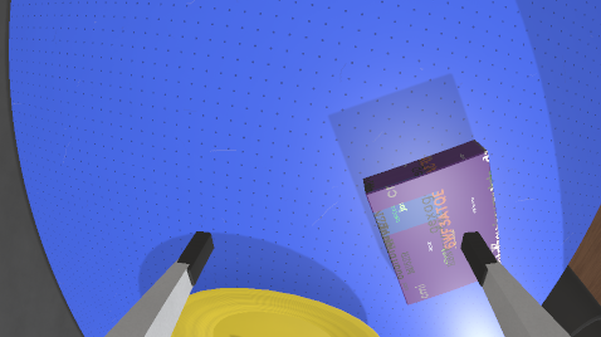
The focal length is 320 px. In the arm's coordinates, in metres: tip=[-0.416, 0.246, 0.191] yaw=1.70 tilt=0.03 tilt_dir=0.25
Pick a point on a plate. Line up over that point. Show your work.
Plate: pixel (277, 328)
Spot straight below the gripper: (336, 148)
Offset right in the image ~ -0.059 m
Offset up in the image ~ -0.190 m
Image right, in the arm's axes = (cos(yaw), sin(yaw)) = (cos(1.70), sin(1.70)) = (-0.129, 0.992)
Image up, in the arm's axes = (-sin(yaw), cos(yaw)) = (-0.992, -0.129)
Move = offset right * image right + offset up * image up = -0.059 * (-0.129, 0.992) + (-0.190) * (-0.992, -0.129) = (0.196, -0.034) m
New position = tip + move = (-0.416, 0.246) + (0.196, -0.034) = (-0.220, 0.212) m
Distance to move = sqrt(0.196**2 + (-0.034)**2) = 0.199 m
Lined up already (within 0.02 m)? 0.199 >= 0.02, so no
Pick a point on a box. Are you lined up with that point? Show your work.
Box: pixel (434, 218)
Spot straight below the gripper: (336, 148)
Offset right in the image ~ 0.066 m
Offset up in the image ~ -0.042 m
Image right, in the arm's axes = (cos(yaw), sin(yaw)) = (cos(1.70), sin(1.70)) = (-0.129, 0.992)
Image up, in the arm's axes = (-sin(yaw), cos(yaw)) = (-0.992, -0.129)
Move = offset right * image right + offset up * image up = 0.066 * (-0.129, 0.992) + (-0.042) * (-0.992, -0.129) = (0.033, 0.071) m
New position = tip + move = (-0.416, 0.246) + (0.033, 0.071) = (-0.383, 0.317) m
Distance to move = sqrt(0.033**2 + 0.071**2) = 0.078 m
Lined up (within 0.02 m)? 0.078 >= 0.02, so no
